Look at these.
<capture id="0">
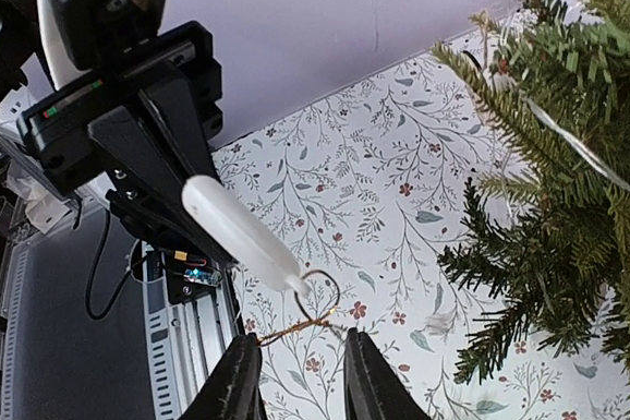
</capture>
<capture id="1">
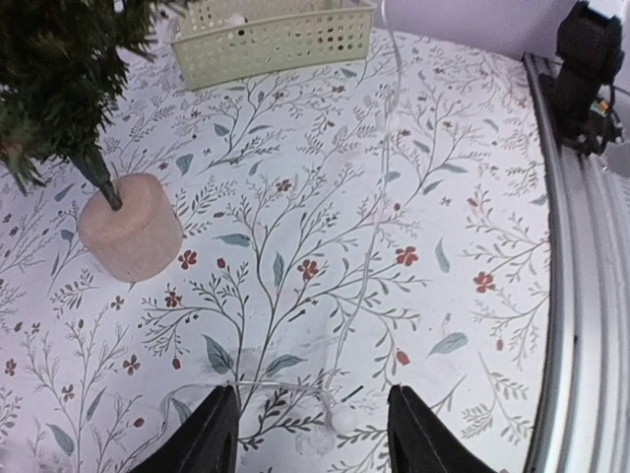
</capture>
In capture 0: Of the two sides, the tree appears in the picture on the right.
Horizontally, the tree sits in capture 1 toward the left.
